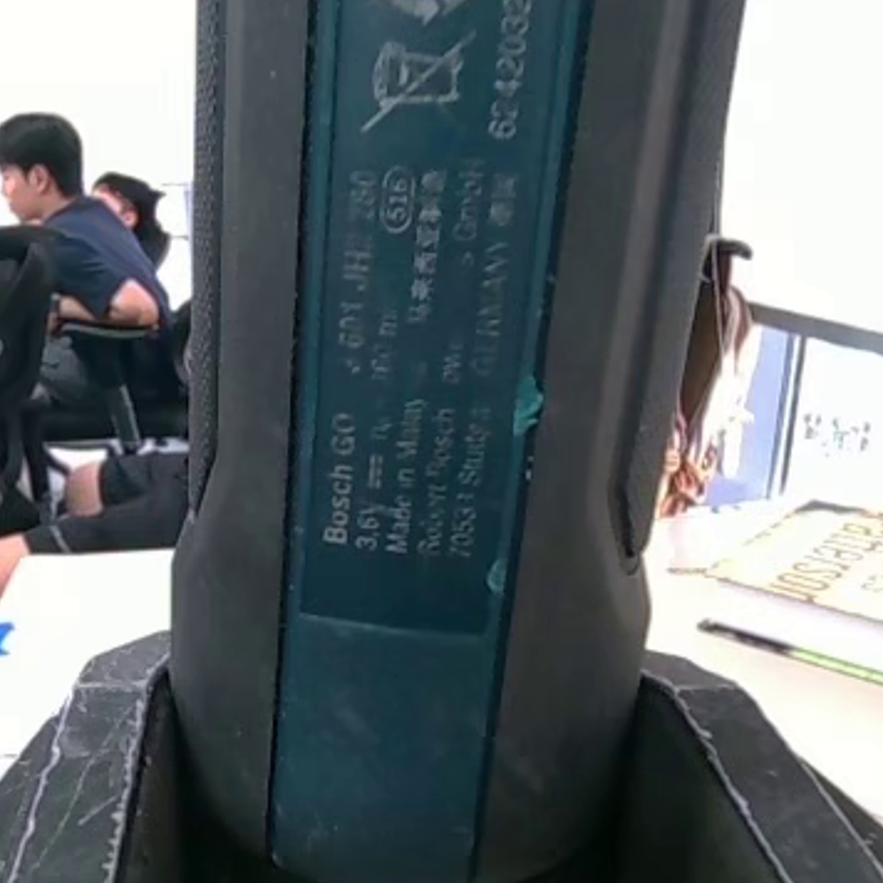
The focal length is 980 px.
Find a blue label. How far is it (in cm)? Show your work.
Location: (447, 63)
Opposite edges: (300, 412), (528, 430)
Apparent span = √((528 − 300)² + (430 − 412)²) = 229 px
Actual span ≈ 1.4 cm
Distance from the camera = focal length × actual span / apparent span = 980 × 1.4 / 229 = 6.0 cm
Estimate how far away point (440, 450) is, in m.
0.061
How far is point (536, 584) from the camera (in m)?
0.064
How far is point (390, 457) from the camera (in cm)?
6.2
